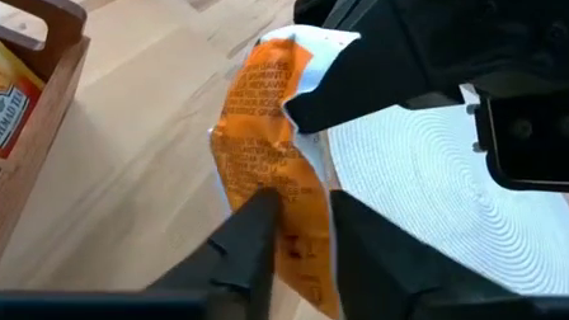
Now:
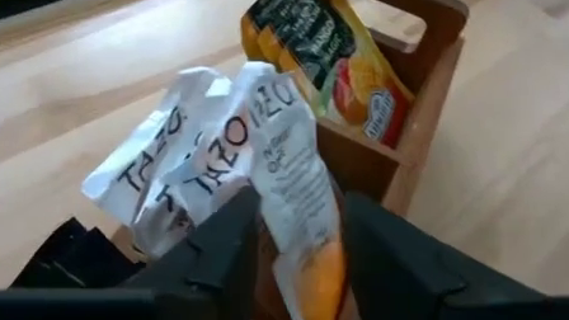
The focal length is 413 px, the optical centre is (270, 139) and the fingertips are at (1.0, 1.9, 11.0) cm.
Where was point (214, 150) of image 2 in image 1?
out of view
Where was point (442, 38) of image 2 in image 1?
[64, 38]
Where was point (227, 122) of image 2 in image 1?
out of view
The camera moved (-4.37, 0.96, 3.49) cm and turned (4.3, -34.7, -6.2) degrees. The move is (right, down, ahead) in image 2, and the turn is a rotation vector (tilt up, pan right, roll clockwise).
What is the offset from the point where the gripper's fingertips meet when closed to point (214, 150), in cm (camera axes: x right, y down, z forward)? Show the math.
In image 1: out of view, so can't triangulate
Depth by eye ≈ 11.3 cm
Right of the camera = (x − centre x) × depth ÷ focal length = (214 − 270) × 11.3 ÷ 413 = -1.5 cm
Down from the camera = (y − centre y) × depth ÷ focal length = (150 − 139) × 11.3 ÷ 413 = 0.3 cm
Offset = (right, down, depth) − fingertips = (-1.5, 0.3, 11.3) − (1.0, 1.9, 11.0) = (-2.5, -1.6, 0.3) cm
Between the fingers? maybe
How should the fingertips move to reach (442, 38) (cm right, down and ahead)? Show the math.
In image 1: (64, 38)
Lens distortion: small
Corrected for the turn = (64, 38) rotated by (-4.3, 34.7, 6.2) degrees = (339, 72)
Disparity in x = 339 − 442 = -103 px
Pixels from centre = 339 − 270 = 69 px
Depth = (focal length × move right − pixels from centre × move ahead) ÷ disparity = (413 × (-4.37) − 69 × 3.49) ÷ (-103) = (-1804.81 − 240.81) ÷ (-103) = -2045.62 ÷ (-103) = 19.9 cm
Right of the camera = (x − centre x) × depth ÷ focal length = (442 − 270) × 19.9 ÷ 413 = 8.3 cm
Down from the camera = (y − centre y) × depth ÷ focal length = (38 − 139) × 19.9 ÷ 413 = -4.9 cm
Offset = (right, down, depth) − fingertips = (8.3, -4.9, 19.9) − (1.0, 1.9, 11.0) = (7.3, -6.8, 8.9) cm
Between the fingers? no
